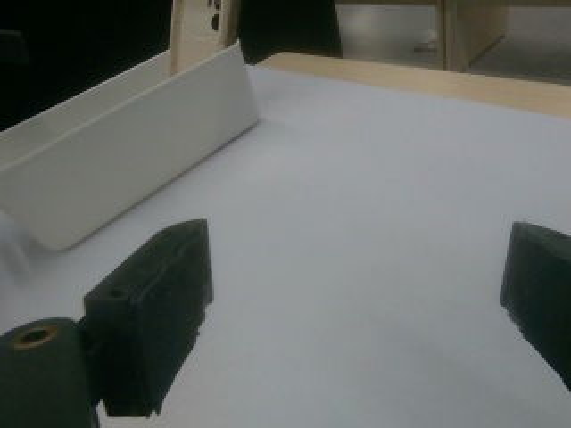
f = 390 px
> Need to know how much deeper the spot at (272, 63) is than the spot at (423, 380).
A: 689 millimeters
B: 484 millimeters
B
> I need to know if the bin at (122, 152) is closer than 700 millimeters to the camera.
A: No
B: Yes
B
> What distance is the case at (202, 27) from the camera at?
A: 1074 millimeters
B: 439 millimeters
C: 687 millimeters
B
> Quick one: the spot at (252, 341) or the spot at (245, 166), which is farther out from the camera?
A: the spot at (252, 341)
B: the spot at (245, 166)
B
